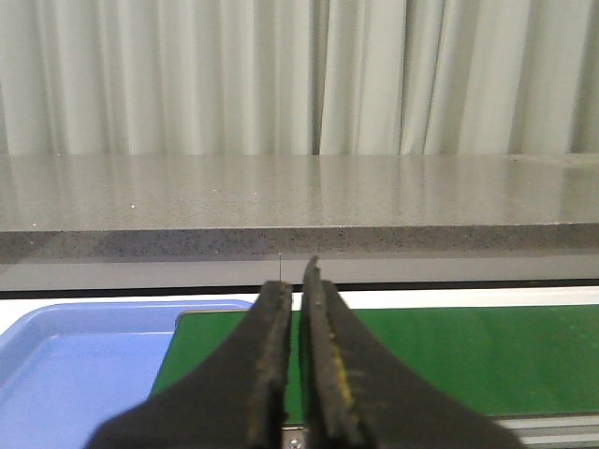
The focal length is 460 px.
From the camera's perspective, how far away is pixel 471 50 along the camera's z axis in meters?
1.196

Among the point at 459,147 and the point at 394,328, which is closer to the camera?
the point at 394,328

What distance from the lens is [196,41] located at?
111.5 cm

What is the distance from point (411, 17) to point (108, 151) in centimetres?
85.6

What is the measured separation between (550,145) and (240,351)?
1371 mm

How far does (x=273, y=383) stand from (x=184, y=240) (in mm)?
553

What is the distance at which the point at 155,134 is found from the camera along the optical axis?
1.207 m

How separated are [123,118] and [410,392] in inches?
48.91

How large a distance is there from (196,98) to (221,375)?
1.147 m

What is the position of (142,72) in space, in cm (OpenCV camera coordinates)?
(-39.3, -32.7, 115.2)

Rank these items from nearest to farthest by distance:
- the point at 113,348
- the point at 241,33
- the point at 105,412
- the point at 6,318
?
the point at 105,412, the point at 113,348, the point at 6,318, the point at 241,33

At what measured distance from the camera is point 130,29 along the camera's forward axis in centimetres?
111.1

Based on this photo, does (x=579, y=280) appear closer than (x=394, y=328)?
No

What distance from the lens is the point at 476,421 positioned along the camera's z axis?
61mm

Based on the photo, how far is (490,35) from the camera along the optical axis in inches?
46.11

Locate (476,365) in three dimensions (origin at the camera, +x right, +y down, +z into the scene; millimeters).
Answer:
(137, 126, 359)

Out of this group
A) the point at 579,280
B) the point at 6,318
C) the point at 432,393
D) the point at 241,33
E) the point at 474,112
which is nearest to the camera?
the point at 432,393

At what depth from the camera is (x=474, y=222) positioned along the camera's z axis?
62.5cm

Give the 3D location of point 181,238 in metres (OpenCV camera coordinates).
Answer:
(-0.157, 0.047, 0.606)

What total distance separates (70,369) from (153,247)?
186 mm

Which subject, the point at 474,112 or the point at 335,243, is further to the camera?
the point at 474,112

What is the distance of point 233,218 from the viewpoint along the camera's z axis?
0.649 metres

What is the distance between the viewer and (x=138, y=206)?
710mm
